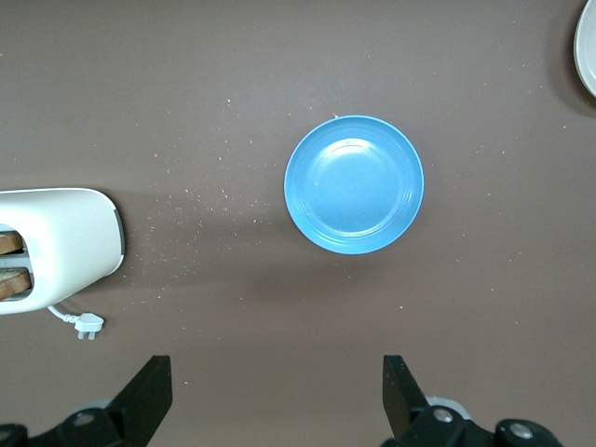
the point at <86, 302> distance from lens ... 57.7cm
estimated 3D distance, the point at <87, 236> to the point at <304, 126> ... 32.5cm
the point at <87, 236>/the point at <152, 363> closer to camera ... the point at <152, 363>
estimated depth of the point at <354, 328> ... 58.7cm
